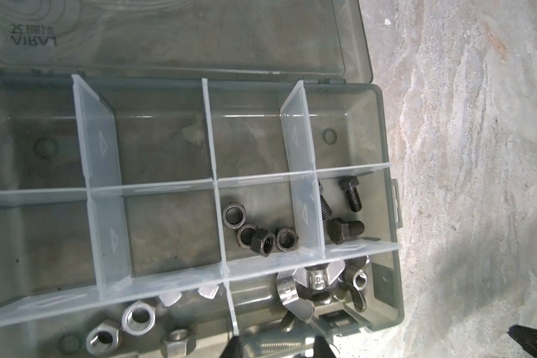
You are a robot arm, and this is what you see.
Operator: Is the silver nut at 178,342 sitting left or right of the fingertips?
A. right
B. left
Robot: B
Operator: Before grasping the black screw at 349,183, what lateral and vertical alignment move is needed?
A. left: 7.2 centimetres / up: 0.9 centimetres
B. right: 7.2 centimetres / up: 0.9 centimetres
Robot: B
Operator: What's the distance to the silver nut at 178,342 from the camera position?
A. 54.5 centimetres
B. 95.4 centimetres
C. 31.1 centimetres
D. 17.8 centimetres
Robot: D
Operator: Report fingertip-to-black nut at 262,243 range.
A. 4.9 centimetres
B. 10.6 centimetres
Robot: B
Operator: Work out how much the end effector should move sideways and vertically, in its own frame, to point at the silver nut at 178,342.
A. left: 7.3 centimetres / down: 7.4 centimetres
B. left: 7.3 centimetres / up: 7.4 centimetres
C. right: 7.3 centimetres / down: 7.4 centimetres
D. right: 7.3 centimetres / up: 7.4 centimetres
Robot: A
